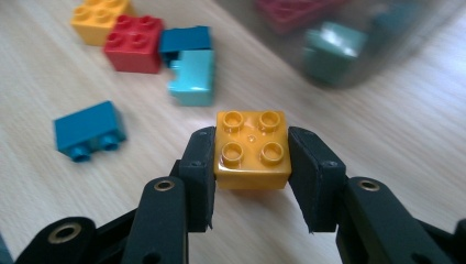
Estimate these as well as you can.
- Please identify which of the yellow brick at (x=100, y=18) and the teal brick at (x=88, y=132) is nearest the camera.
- the teal brick
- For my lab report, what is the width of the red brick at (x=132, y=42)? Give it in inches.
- 1.2 inches
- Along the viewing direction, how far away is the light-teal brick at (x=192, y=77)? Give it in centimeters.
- 13.6 centimeters
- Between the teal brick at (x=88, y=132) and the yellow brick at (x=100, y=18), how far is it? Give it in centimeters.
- 8.2 centimeters
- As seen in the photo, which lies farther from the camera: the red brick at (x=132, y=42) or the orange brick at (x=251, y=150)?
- the red brick
